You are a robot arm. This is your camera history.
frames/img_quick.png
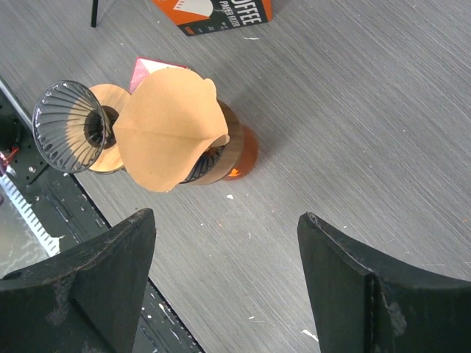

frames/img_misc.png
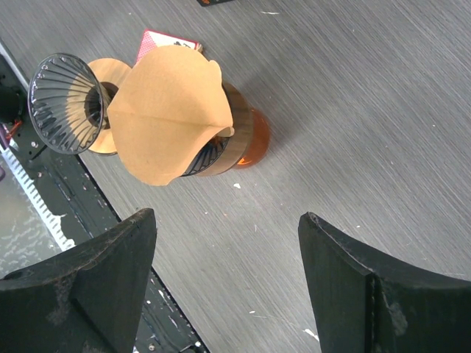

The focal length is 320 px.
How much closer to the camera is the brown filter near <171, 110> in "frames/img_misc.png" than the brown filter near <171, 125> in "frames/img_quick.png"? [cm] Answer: 4.0cm
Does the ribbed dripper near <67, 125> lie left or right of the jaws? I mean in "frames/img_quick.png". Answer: left
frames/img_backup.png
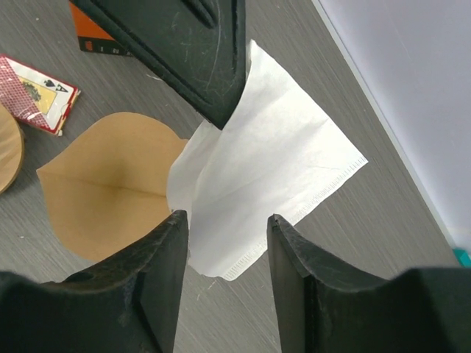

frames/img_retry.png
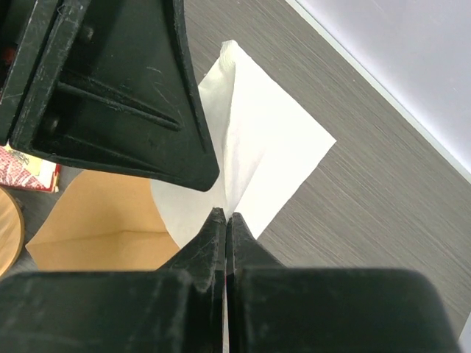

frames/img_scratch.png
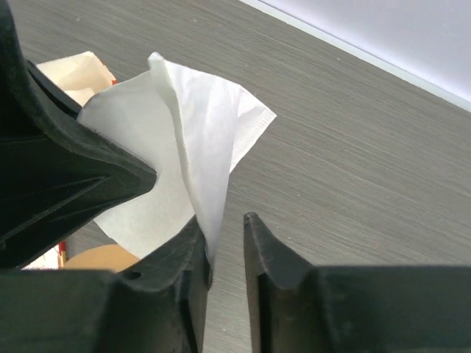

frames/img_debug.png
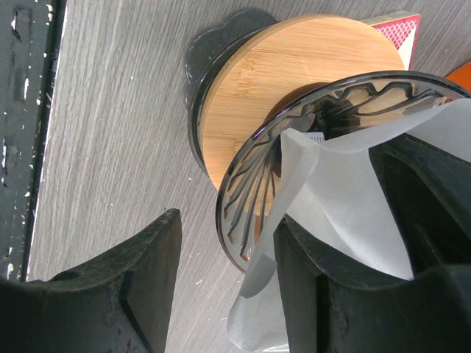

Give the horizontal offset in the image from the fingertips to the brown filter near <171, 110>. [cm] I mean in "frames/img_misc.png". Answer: 4.2cm to the left
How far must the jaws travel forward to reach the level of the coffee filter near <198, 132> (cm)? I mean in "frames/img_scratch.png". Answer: 1.3cm
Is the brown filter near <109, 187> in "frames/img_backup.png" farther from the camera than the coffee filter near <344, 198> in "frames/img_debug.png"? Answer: yes
